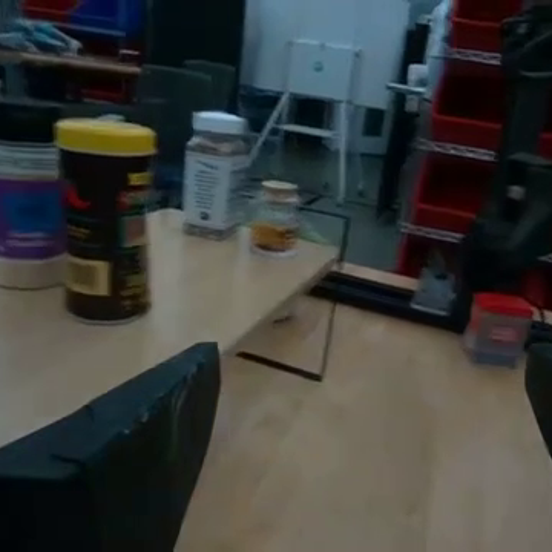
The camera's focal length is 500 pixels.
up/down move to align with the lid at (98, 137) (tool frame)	up by 3.8cm
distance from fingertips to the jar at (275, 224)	32.1cm
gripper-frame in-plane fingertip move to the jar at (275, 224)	left by 5.9cm, down by 4.3cm
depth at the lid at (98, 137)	24.7cm
